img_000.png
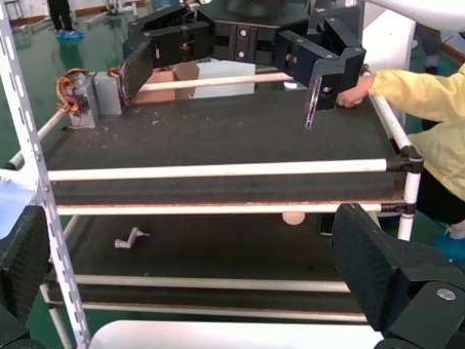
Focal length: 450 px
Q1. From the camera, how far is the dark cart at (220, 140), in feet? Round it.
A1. 4 ft

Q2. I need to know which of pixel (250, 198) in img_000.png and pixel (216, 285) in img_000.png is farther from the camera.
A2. pixel (216, 285) in img_000.png

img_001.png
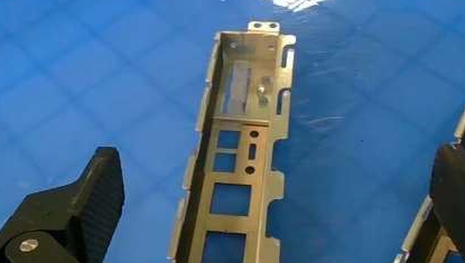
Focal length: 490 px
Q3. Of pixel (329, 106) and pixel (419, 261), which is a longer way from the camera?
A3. pixel (329, 106)

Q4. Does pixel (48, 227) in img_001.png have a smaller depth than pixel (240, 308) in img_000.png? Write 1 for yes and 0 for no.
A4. 1

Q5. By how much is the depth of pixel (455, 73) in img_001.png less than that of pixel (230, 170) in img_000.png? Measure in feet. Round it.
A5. 3 ft

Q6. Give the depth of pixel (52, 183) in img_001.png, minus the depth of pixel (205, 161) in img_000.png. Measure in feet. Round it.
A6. -3 ft

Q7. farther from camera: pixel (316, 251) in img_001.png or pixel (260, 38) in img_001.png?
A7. pixel (260, 38) in img_001.png

